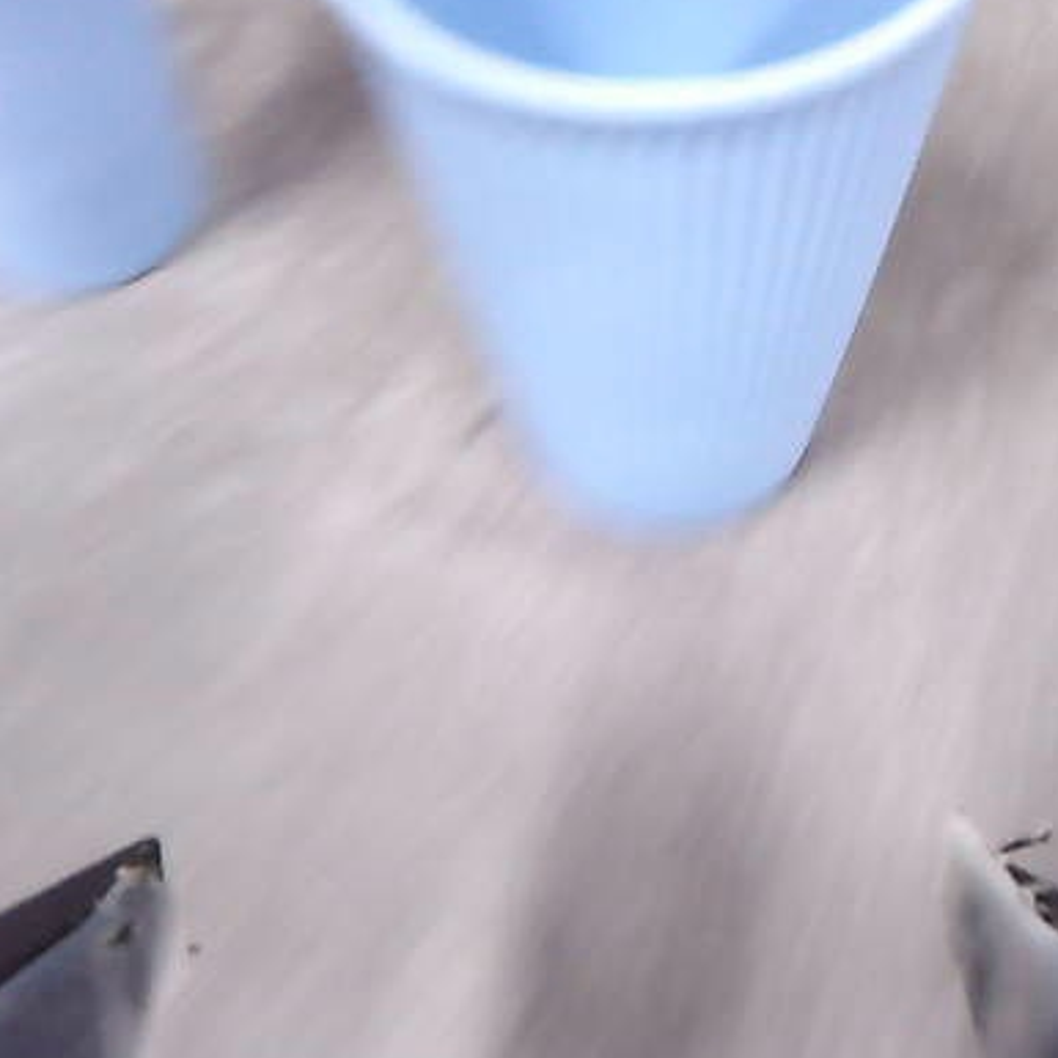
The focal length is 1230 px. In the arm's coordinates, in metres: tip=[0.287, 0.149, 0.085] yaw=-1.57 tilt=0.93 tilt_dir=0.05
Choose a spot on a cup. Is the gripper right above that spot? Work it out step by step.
Cup: at (660, 171)
Spot straight below the gripper: (589, 1036)
Offset right in the picture ≈ 0.012 m
Offset up in the picture ≈ 0.072 m
Picture right, in the arm's axes = (cos(yaw), sin(yaw)) = (cos(-1.57), sin(-1.57)) = (0.001, -1.000)
Picture up, in the arm's axes = (-sin(yaw), cos(yaw)) = (1.000, 0.001)
Move = offset right · picture right + offset up · picture up = 0.012 · (0.001, -1.000) + 0.072 · (1.000, 0.001) = (0.072, -0.012) m
Target = tip + move = (0.287, 0.149) + (0.072, -0.012) = (0.359, 0.137) m
Length of the move = √(0.072² + (-0.012)²) = 0.073 m
Lined up (within 0.02 m)? 0.073 ≥ 0.02, so no
